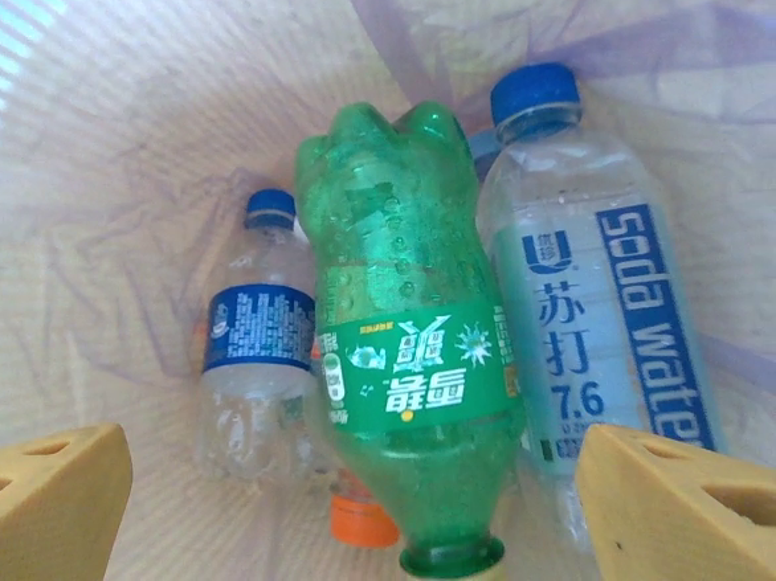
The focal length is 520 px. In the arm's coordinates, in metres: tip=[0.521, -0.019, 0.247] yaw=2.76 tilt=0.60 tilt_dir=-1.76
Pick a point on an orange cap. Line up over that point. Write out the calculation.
Orange cap: pixel (363, 524)
Going straight down, the gripper lands at: (379, 403)
Error right in the picture ≈ -0.013 m
Error up in the picture ≈ -0.058 m
Picture right, in the arm's axes = (cos(yaw), sin(yaw)) = (cos(2.76), sin(2.76)) = (-0.928, 0.372)
Picture up, in the arm's axes = (-sin(yaw), cos(yaw)) = (-0.372, -0.928)
Move = error right × picture right + error up × picture up = -0.013 × (-0.928, 0.372) + (-0.058) × (-0.372, -0.928) = (0.034, 0.049) m
New position = tip + move = (0.521, -0.019) + (0.034, 0.049) = (0.555, 0.030) m
Length of the move = √(0.034² + 0.049²) = 0.060 m
Lined up already (within 0.02 m)? 0.060 ≥ 0.02, so no
